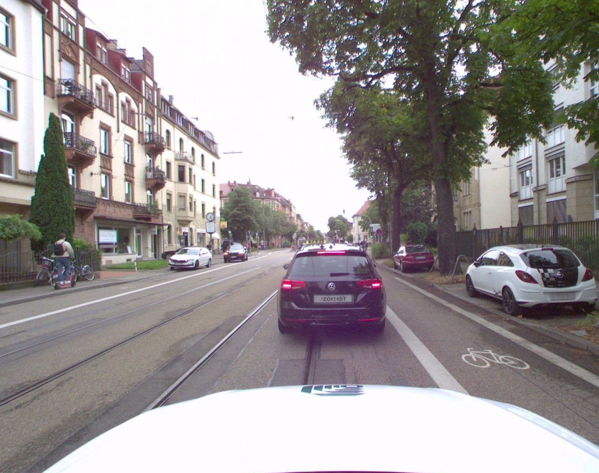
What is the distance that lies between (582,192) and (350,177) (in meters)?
19.6

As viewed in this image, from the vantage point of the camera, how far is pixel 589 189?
20537mm

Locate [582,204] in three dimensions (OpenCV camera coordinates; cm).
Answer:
(1647, -184, 2078)

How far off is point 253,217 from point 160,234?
39.4 metres

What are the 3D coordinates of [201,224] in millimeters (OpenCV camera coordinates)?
(-13050, -1562, 52770)

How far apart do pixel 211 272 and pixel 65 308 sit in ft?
41.6

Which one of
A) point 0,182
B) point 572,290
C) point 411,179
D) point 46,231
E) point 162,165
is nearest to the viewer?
point 572,290

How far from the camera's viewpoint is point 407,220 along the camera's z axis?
38.9 metres

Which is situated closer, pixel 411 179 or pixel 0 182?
pixel 0 182

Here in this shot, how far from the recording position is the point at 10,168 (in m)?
22.4

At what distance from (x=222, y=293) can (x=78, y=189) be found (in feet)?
67.5

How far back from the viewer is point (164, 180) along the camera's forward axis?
136ft

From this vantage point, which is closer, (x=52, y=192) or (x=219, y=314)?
(x=219, y=314)

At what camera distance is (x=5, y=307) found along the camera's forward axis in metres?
11.1

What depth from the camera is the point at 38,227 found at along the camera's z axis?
16.8m

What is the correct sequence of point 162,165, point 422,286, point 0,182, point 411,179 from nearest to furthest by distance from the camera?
1. point 422,286
2. point 0,182
3. point 411,179
4. point 162,165

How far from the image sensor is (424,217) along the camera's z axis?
4025 cm

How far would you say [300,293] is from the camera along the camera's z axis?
225 inches

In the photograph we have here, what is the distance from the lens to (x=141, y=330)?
7.15 meters

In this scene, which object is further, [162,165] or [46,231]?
[162,165]

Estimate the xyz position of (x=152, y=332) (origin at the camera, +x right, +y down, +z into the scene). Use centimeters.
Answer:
(-258, 169, 696)

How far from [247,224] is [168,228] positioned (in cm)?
3623

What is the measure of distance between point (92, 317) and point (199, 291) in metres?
4.29
